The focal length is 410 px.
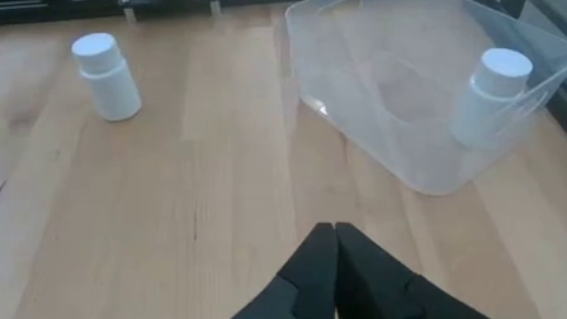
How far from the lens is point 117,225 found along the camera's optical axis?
0.309 meters

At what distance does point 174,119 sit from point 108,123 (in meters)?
0.063

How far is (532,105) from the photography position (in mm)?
301

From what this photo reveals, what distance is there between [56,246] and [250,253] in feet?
0.468

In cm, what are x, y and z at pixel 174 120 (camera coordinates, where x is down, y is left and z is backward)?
(-3.6, 10.2, -39.5)

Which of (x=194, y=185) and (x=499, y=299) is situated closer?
(x=499, y=299)

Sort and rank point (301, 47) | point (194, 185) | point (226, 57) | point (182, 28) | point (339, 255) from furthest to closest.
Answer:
1. point (182, 28)
2. point (226, 57)
3. point (301, 47)
4. point (194, 185)
5. point (339, 255)

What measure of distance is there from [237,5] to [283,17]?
0.070m

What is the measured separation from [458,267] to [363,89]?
0.146 m

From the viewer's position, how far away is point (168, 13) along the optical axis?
1.814ft

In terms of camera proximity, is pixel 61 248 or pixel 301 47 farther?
pixel 301 47

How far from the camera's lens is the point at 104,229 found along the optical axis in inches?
12.12

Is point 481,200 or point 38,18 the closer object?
point 481,200

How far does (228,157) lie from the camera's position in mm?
356

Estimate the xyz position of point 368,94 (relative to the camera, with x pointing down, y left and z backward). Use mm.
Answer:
(-49, -64, -316)

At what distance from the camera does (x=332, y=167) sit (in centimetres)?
34.1

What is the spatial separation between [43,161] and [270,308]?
366 millimetres

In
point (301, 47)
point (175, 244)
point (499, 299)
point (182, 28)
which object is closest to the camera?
point (499, 299)

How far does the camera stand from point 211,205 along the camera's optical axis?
0.318 metres

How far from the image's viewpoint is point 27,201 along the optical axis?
1.086 ft

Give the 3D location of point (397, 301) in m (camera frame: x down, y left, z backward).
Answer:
(0.023, -0.019, -0.066)

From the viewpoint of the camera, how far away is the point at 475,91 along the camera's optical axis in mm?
312

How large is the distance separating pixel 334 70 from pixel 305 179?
9.1 centimetres
